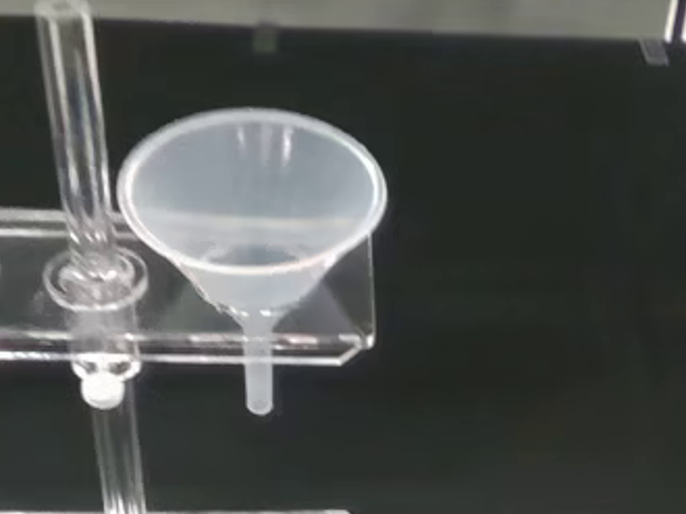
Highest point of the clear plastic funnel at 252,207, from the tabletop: 22.3 centimetres
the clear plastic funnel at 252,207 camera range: 47.1 centimetres
